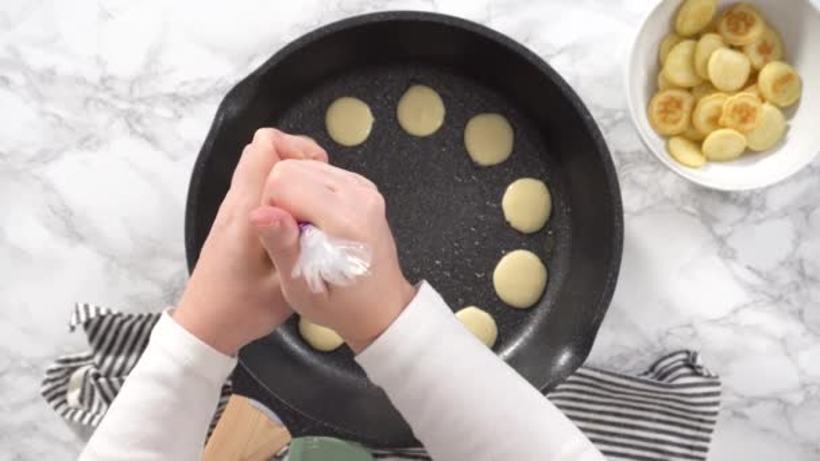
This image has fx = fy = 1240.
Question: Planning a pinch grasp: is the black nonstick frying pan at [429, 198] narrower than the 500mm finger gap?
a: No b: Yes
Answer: b

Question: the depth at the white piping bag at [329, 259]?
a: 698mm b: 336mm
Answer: a

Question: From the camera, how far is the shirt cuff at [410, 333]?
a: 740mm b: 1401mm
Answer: a

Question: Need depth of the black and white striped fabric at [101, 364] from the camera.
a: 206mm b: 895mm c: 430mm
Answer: b

